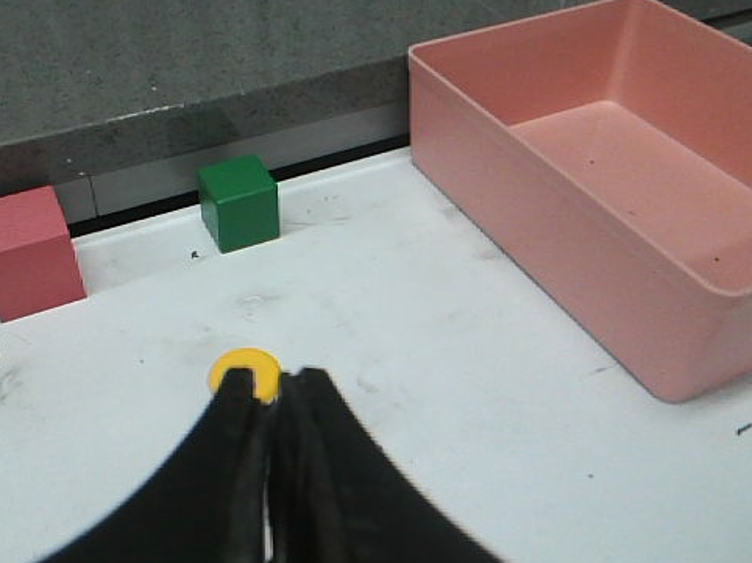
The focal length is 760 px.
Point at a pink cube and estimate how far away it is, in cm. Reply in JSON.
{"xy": [24, 251], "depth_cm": 49.6}
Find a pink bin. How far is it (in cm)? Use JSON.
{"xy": [603, 134], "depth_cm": 68.1}
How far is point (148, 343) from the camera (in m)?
0.51
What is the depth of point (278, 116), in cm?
59.8
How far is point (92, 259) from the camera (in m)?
0.57
